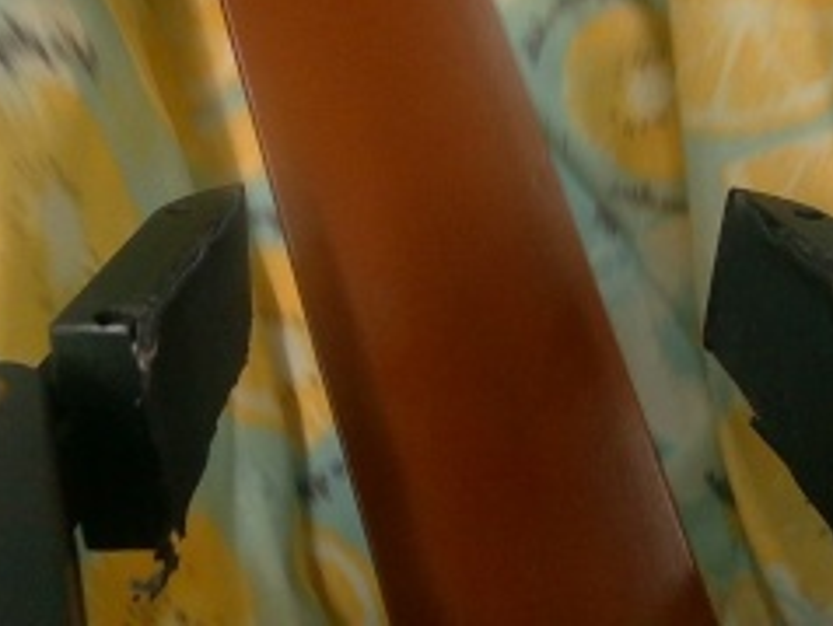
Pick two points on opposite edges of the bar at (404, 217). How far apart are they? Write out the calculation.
Actual span ~ 4.7 cm
Opposite edges: (291, 255), (550, 169)
Span in the image = sqrt((550 - 291)**2 + (255 - 169)**2) = 273 px
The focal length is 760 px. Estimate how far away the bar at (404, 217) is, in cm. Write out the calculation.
Depth = focal length * actual span / span in the image = 760 * 4.7 / 273 = 13.1 cm
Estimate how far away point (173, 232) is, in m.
0.087
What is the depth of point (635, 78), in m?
0.192
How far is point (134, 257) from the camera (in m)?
0.081
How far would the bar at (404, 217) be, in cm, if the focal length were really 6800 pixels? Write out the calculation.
Depth = focal length * actual span / span in the image = 6800 * 4.7 / 273 = 117.1 cm
